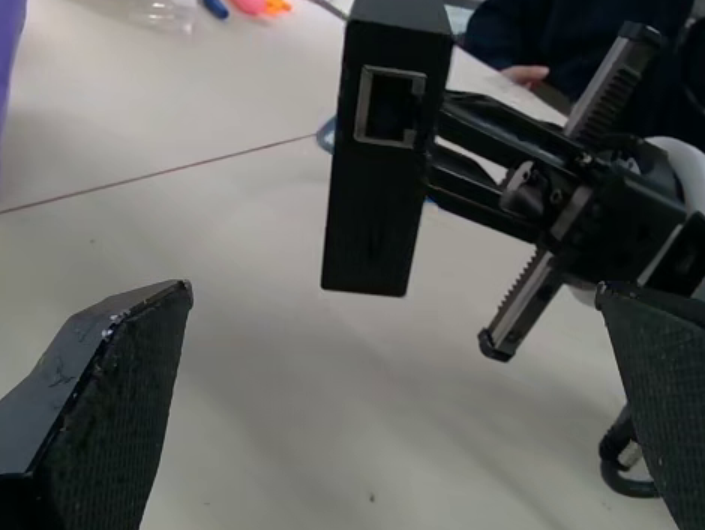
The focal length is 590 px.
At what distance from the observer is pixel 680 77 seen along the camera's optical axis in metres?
0.805

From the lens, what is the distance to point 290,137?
0.404 meters

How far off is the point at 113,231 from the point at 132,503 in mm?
217

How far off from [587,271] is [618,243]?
1.2 centimetres

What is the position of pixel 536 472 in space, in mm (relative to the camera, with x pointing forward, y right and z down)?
(261, 81, 91)

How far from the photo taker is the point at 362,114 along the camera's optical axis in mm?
125

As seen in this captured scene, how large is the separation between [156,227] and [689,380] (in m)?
0.252

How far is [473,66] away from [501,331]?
558mm

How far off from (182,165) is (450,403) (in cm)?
19.3

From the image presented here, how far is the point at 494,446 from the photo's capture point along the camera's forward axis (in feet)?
0.863

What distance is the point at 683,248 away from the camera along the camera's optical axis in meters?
0.171

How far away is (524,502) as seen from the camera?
0.246 m

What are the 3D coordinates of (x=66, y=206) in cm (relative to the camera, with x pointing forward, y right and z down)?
(27.1, -13.3, -2.7)

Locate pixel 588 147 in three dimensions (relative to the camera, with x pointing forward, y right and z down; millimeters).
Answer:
(183, 73, -36)

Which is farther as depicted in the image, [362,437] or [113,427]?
[362,437]

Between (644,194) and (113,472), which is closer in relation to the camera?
(113,472)

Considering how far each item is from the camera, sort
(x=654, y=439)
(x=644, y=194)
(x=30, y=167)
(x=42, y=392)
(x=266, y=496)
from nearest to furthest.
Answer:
(x=42, y=392) → (x=654, y=439) → (x=644, y=194) → (x=266, y=496) → (x=30, y=167)

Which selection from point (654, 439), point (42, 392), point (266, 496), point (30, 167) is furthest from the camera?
point (30, 167)

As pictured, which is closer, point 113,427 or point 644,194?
point 113,427

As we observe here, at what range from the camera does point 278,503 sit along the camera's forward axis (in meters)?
0.204

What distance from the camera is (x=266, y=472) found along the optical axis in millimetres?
211

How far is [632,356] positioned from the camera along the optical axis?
0.312 ft

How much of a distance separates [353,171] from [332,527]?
13.4 cm
